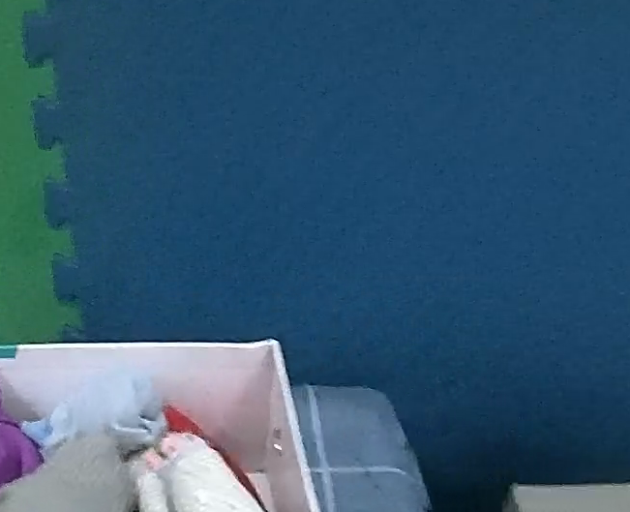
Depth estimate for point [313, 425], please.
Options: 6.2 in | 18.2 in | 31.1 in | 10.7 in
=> 18.2 in
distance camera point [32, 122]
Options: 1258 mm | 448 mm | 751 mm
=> 448 mm
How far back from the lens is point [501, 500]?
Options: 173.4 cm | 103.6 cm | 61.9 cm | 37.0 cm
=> 61.9 cm
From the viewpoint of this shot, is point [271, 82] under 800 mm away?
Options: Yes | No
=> Yes
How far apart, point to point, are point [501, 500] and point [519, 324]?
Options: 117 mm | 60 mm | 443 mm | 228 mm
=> 228 mm
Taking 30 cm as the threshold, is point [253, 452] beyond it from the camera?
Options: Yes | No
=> Yes
